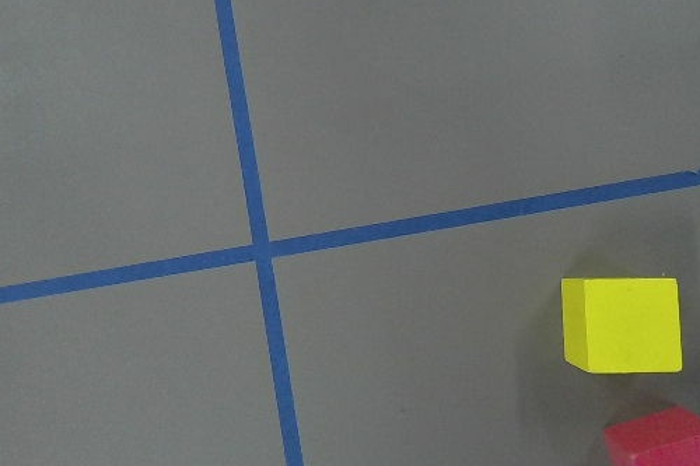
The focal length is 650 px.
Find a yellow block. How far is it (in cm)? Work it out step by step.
Location: (620, 321)
Edge pixels: (563, 326), (679, 326)
Apparent size = 679 - 563 = 116 px
True size ≈ 6.4 cm
Depth = focal length * true size / apparent size = 650 * 6.4 / 116 = 35.9 cm
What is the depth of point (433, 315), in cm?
39.6
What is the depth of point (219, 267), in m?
0.399
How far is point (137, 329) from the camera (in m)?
0.398
